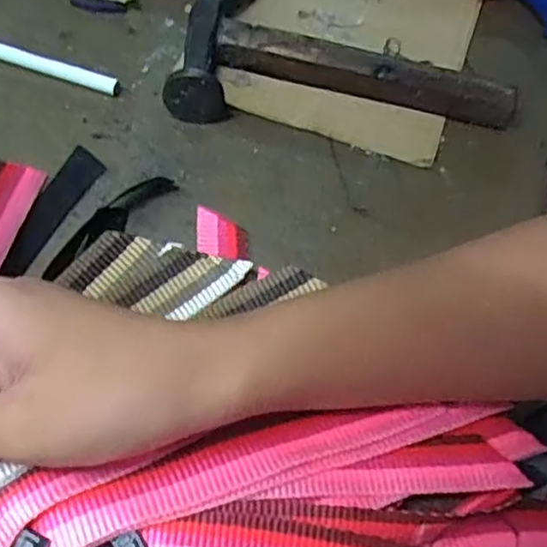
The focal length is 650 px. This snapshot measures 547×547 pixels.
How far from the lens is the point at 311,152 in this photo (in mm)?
361

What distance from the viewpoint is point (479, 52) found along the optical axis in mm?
419

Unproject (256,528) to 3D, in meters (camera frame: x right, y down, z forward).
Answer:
(-0.006, 0.094, 0.236)

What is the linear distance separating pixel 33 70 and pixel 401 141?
214 millimetres

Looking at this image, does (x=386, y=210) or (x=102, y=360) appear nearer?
(x=102, y=360)

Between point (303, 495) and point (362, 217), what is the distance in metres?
0.153

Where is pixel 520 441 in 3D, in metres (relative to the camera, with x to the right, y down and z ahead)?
(0.106, 0.072, 0.284)

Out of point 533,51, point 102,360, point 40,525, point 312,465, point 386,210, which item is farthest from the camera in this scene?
point 533,51

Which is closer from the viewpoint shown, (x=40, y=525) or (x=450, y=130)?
(x=40, y=525)

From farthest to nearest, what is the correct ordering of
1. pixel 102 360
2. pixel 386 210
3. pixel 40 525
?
pixel 386 210, pixel 40 525, pixel 102 360

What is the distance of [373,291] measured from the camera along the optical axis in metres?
0.249

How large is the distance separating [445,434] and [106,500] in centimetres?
14.2

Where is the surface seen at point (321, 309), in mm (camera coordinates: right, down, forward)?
(17, 13, 238)

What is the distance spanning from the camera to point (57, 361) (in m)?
0.196

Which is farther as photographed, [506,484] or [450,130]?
[450,130]

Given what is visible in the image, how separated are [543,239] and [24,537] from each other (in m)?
0.229

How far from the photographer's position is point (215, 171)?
1.147 ft

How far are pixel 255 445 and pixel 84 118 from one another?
21.1 centimetres

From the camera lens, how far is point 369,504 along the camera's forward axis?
253 mm

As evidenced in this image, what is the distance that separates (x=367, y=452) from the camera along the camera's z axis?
0.867 ft

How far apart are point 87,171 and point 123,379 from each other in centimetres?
17.3

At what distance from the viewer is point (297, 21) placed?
41.2cm

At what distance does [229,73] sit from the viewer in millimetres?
379
